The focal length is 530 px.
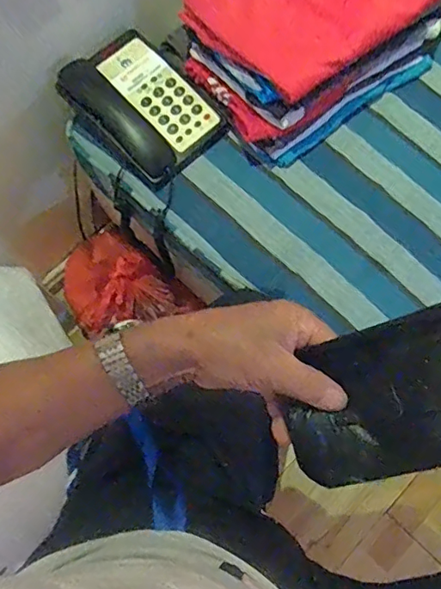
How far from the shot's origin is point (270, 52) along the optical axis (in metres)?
0.675

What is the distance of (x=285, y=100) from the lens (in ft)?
2.245

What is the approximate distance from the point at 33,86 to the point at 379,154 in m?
0.500

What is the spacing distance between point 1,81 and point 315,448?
0.650m

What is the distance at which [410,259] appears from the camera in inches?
28.31

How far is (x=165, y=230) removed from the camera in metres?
0.774

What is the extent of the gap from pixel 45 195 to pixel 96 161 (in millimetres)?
199

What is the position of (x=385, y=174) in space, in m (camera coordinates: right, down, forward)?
(0.248, -0.178, 0.785)

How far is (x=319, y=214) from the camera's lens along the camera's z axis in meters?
0.764

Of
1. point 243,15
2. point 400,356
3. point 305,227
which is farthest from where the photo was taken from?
point 305,227

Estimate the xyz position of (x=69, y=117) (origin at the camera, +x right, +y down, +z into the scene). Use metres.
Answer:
(-0.213, -0.251, 0.819)

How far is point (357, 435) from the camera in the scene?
0.377 metres

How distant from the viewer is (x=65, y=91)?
0.807m

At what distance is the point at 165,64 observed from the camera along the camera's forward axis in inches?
31.71

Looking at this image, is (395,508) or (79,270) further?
(79,270)

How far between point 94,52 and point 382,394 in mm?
690

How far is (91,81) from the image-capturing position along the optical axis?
80.2cm

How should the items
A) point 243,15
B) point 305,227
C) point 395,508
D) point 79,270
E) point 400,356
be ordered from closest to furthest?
point 400,356 → point 243,15 → point 305,227 → point 395,508 → point 79,270

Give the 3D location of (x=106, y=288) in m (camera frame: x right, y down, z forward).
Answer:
(-0.198, -0.007, 0.966)

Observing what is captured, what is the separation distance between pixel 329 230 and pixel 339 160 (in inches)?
4.39

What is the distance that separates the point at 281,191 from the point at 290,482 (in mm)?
550

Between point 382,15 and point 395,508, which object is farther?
point 395,508

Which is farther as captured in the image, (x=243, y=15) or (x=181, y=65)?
(x=181, y=65)
